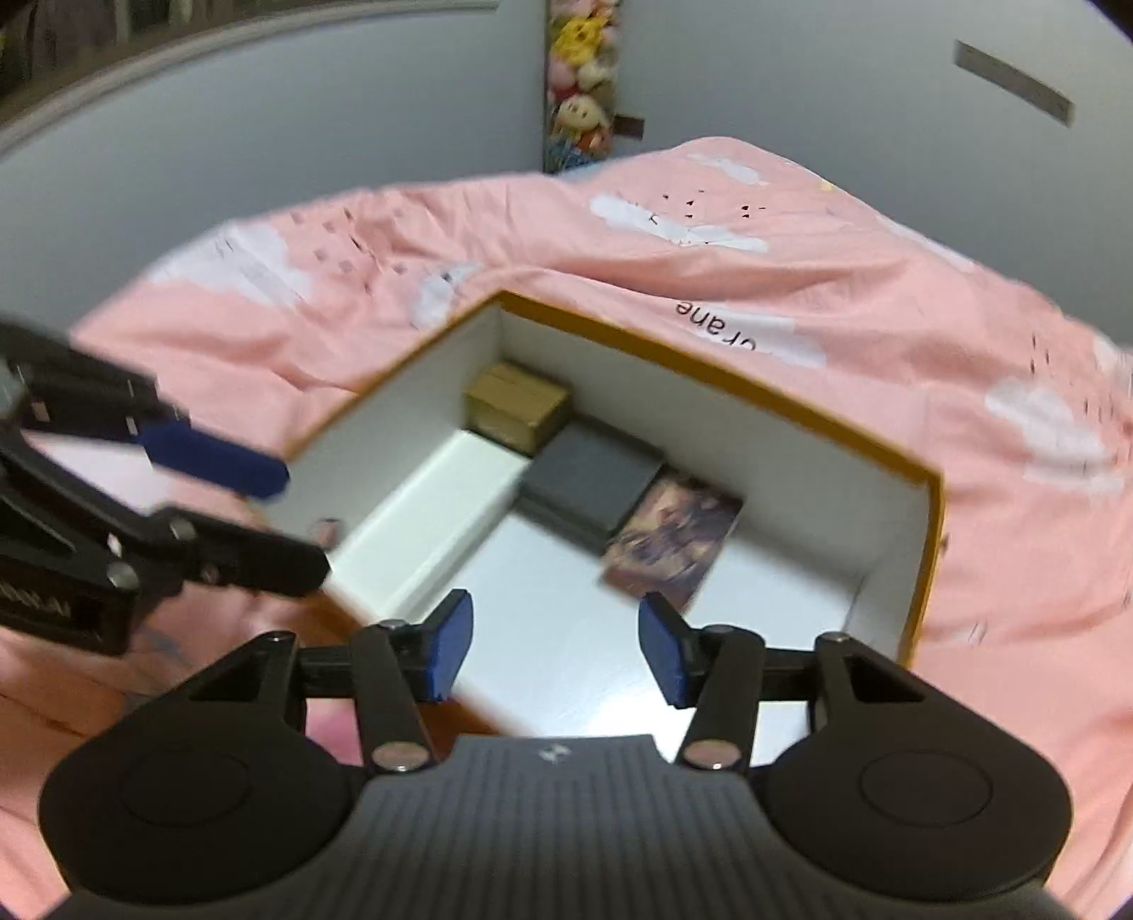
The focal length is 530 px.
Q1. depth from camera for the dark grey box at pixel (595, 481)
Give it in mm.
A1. Around 335 mm

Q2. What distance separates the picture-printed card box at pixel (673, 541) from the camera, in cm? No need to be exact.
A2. Around 32 cm

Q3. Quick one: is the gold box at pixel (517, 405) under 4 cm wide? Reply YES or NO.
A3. NO

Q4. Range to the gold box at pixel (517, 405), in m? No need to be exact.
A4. Around 0.34 m

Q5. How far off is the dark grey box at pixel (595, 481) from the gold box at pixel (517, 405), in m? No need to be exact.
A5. Around 0.07 m

